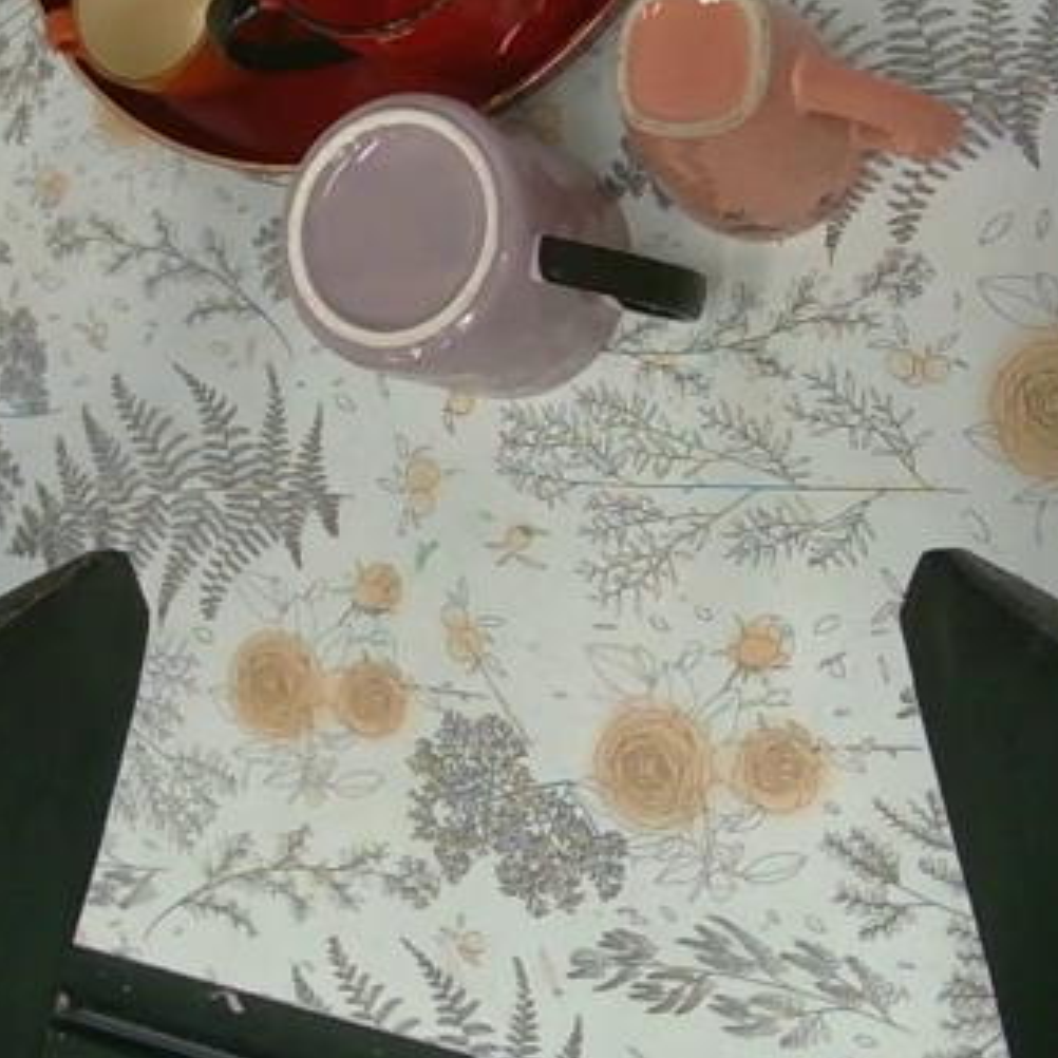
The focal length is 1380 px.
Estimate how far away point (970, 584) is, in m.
0.13
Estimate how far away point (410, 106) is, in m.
0.40
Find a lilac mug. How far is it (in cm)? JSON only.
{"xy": [441, 242], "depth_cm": 39.3}
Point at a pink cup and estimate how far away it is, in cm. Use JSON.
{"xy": [742, 102], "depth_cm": 36.1}
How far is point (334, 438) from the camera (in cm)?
50.4
